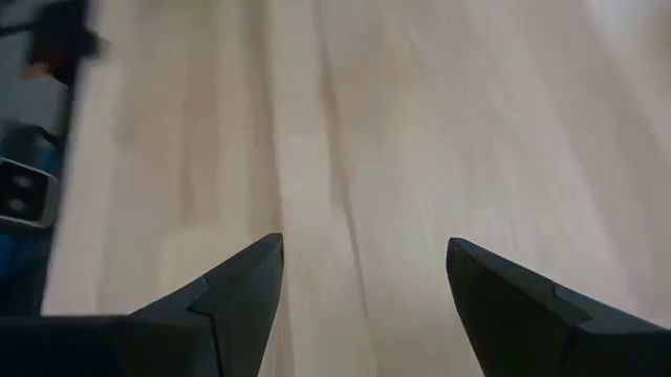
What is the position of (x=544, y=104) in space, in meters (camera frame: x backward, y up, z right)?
(-0.219, 0.056, 0.135)

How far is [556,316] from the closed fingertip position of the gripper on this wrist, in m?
0.056

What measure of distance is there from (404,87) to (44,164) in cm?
29.6

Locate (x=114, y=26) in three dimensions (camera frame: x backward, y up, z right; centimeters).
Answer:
(-32.9, 16.1, -21.7)

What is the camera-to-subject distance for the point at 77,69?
0.319 meters

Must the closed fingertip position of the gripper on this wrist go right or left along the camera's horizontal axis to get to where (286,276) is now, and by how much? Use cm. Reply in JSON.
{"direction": "left", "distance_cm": 4.2}

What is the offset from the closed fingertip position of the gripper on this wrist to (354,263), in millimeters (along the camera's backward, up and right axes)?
(-100, -26, 1)

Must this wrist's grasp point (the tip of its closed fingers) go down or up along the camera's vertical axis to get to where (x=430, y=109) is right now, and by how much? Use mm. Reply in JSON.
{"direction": "up", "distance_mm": 75}

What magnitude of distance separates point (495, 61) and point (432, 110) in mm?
57

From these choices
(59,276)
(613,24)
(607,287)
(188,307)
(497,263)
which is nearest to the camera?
(188,307)

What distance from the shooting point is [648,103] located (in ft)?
0.676

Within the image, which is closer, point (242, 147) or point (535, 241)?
point (535, 241)

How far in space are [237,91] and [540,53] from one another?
0.733 feet

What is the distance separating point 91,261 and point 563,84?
0.351m

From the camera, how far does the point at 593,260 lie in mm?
184

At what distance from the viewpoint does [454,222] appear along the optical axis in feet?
0.675

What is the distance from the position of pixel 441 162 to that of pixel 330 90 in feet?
0.323

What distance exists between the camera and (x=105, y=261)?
245mm

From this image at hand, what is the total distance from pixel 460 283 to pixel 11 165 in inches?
11.95

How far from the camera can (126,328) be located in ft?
0.121

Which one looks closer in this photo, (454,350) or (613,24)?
(454,350)

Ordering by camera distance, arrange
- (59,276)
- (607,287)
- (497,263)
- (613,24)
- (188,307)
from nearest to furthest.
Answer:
(188,307), (497,263), (607,287), (613,24), (59,276)

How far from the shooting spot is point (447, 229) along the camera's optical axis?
20.5cm

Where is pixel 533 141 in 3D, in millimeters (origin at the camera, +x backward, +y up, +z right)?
(-212, 31, 124)

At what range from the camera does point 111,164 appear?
273 millimetres

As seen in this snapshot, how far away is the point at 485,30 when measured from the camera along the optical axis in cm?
24.6
